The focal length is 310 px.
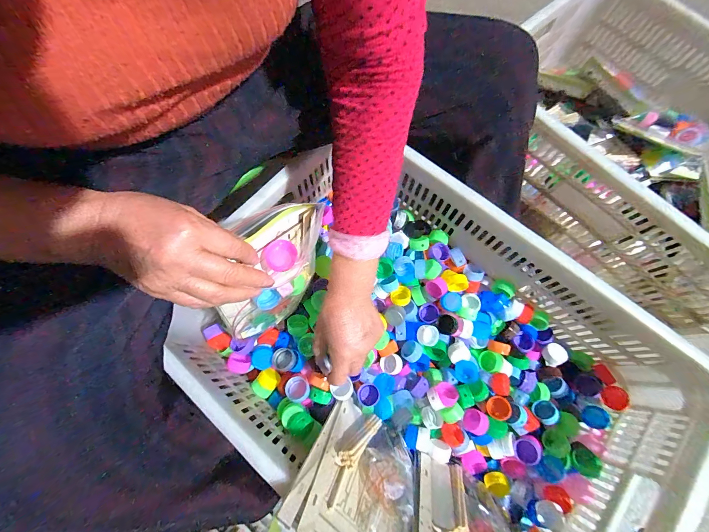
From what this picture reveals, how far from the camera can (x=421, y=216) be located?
532 millimetres

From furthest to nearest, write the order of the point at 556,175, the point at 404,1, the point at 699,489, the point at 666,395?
1. the point at 556,175
2. the point at 666,395
3. the point at 699,489
4. the point at 404,1

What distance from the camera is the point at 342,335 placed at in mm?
369

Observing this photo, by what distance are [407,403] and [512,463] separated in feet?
0.57

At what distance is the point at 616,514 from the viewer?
1.184 feet

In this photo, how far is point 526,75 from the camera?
38.7 centimetres

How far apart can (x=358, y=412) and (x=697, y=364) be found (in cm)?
41.7

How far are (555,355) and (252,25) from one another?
565 mm

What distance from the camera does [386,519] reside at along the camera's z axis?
1.092 feet

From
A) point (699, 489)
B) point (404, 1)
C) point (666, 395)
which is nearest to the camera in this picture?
point (404, 1)

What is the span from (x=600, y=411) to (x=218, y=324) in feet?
1.91

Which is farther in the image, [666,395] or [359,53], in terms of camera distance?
[666,395]

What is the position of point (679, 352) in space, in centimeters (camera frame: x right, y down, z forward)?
(38.3, 10.2, 36.0)

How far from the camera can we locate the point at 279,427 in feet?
1.29

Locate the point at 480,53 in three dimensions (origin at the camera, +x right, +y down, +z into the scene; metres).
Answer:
(0.161, -0.270, 0.389)

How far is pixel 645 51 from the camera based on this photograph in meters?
0.61

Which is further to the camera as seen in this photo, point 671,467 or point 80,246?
point 671,467

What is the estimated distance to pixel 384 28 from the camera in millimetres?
235

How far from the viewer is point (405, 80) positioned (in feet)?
0.89

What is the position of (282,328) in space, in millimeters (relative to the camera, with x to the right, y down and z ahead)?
(-113, 98, 480)

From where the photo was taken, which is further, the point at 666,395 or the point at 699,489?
the point at 666,395

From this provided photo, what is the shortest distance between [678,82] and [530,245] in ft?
1.87

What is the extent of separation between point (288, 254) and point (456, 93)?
31.4cm
